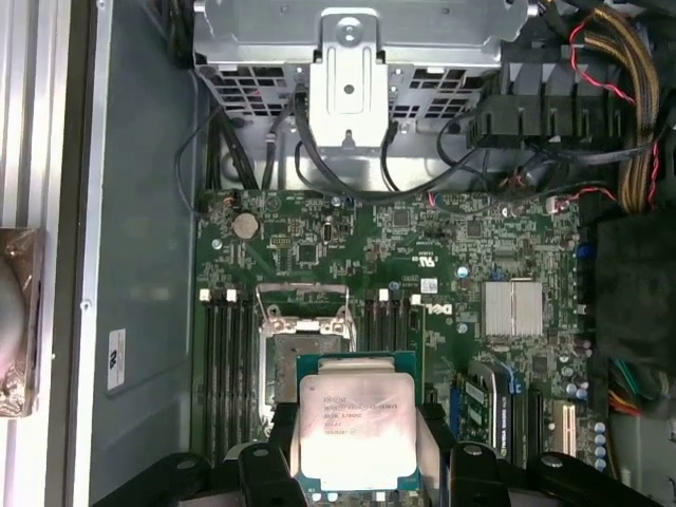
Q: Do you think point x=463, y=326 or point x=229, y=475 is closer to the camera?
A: point x=229, y=475
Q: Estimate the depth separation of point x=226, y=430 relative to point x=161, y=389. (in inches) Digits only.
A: 1.8
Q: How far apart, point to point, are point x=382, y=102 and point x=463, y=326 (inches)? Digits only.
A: 7.0
